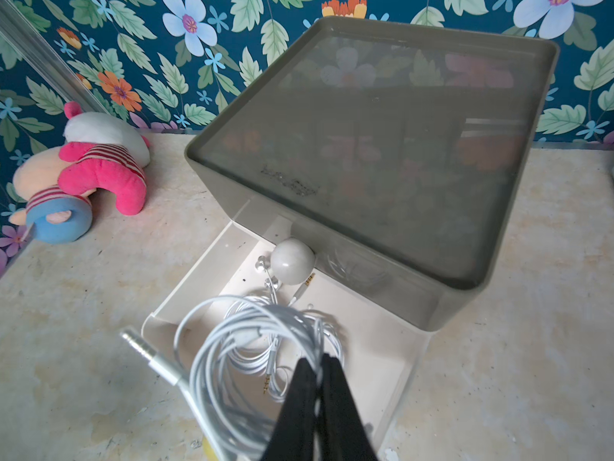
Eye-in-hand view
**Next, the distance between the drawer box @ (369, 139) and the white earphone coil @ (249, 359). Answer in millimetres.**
192 millimeters.

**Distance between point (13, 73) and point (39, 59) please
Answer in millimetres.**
51 millimeters.

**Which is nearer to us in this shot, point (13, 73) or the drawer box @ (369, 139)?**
The drawer box @ (369, 139).

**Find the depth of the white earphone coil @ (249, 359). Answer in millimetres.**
226 millimeters.

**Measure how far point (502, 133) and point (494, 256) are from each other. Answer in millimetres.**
80 millimeters.

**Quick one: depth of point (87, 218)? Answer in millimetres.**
452 millimeters.

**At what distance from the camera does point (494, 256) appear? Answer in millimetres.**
113 millimeters.

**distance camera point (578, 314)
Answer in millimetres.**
281 millimeters.

